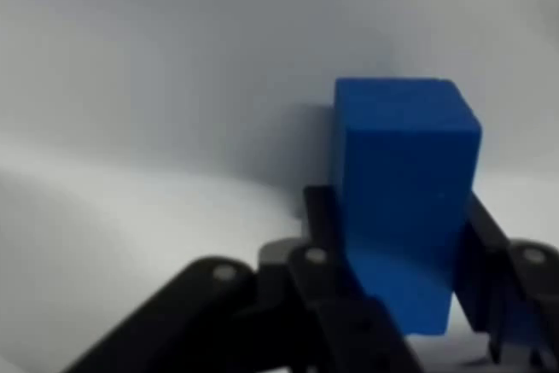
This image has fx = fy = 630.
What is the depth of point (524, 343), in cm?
10.7
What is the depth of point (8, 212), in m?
0.18
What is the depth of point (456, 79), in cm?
18.3
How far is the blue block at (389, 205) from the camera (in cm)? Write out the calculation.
Actual span ≈ 2.9 cm
Edges: (338, 203), (466, 209)
Span in pixels = √((466 - 338)² + (209 - 203)²) = 128 px
Distance = focal length · actual span / span in pixels = 630 · 2.9 / 128 = 14.3 cm
